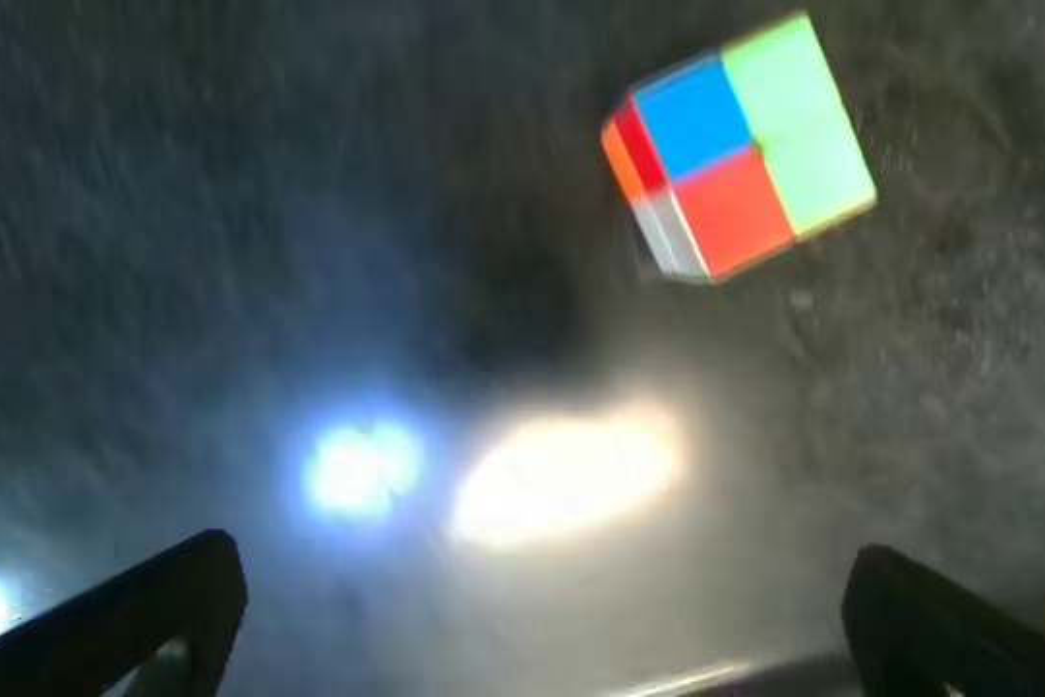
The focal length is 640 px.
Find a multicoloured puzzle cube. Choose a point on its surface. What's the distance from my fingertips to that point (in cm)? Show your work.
Where the fingertips would meet: pixel (546, 549), depth ≈ 9.9 cm
Multicoloured puzzle cube: pixel (730, 142), depth ≈ 15.8 cm
Ahead = object depth − fingertip depth = 15.8 − 9.9 = 5.9 cm
Right of the fingertips ≈ 4.6 cm
Down from the fingertips ≈ -8.4 cm
Total distance = √(ahead² + right² + down²) = √(5.9² + 4.6² + (-8.4)²) = 11.2 cm
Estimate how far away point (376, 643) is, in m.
0.22
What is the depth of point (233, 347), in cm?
20.6
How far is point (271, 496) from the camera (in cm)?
21.2
